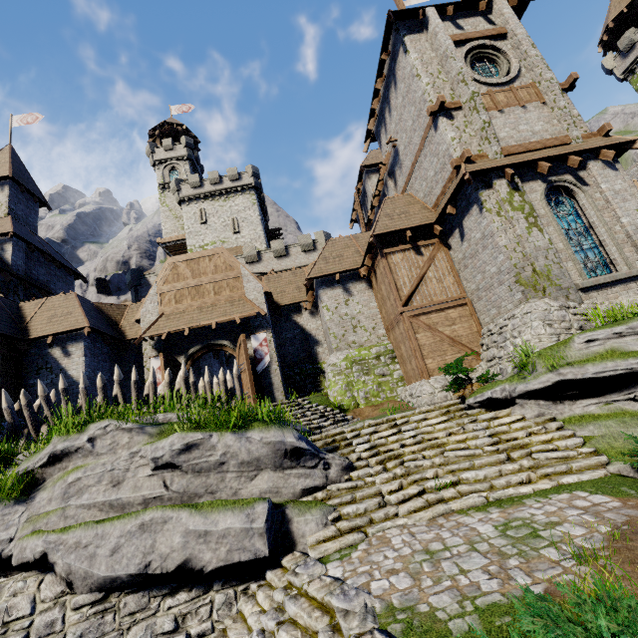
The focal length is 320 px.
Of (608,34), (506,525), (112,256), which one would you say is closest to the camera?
(506,525)

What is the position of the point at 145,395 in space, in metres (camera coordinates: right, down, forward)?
(-5.81, 2.55, 10.66)

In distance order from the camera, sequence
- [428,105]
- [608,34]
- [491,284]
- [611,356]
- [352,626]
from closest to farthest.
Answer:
[352,626]
[611,356]
[491,284]
[428,105]
[608,34]

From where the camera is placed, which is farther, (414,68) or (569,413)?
(414,68)

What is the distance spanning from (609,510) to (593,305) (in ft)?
24.6

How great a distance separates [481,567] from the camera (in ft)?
14.8

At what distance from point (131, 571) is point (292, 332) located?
14.2m

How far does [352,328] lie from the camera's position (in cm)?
1636

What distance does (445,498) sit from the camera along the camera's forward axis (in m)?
7.33

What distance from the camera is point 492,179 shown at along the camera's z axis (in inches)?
462

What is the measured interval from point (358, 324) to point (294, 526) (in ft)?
35.2

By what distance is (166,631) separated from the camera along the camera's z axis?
19.7 ft

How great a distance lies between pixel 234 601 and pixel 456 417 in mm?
7343

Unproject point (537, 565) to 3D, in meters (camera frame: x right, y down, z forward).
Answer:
(2.92, 3.29, 4.26)

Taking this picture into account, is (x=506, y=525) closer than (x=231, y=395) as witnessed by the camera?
Yes

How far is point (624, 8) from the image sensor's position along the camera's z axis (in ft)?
124

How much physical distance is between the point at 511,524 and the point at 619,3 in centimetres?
6285

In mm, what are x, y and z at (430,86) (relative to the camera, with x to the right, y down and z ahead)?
(4750, -9948, 13633)

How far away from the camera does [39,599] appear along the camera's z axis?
235 inches

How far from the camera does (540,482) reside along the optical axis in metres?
7.04

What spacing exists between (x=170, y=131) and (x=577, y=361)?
6230 cm

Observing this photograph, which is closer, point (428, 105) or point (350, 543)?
point (350, 543)

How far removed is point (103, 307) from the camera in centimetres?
2005
